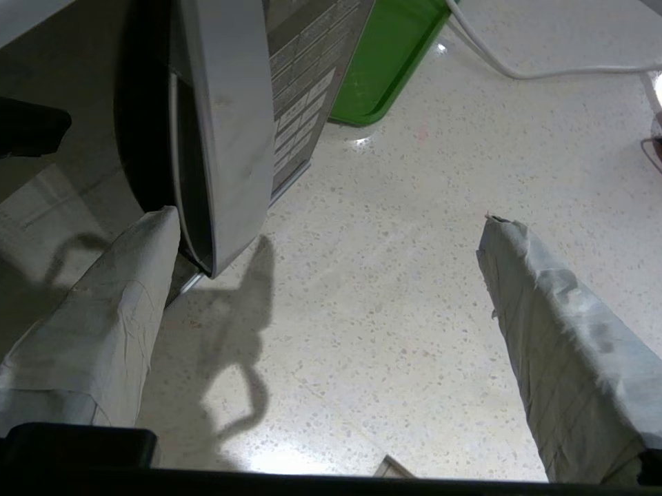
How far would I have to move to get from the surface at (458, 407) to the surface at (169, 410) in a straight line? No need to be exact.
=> 22 centimetres
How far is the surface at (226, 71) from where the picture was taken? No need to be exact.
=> 11 centimetres
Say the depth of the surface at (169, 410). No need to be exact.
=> 30 centimetres
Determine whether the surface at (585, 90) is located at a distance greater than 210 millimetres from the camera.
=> Yes
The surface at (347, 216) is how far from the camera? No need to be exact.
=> 39 centimetres
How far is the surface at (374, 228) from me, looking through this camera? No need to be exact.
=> 39 centimetres
